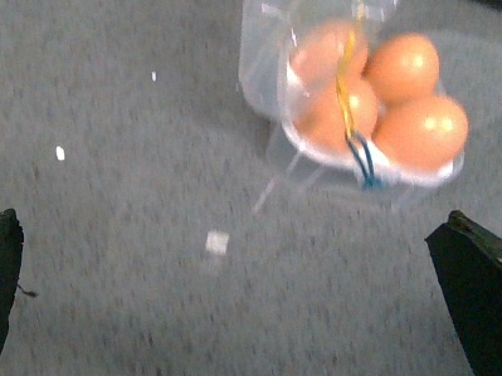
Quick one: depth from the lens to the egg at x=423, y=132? 24.6 cm
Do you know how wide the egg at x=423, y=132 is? 4.4 cm
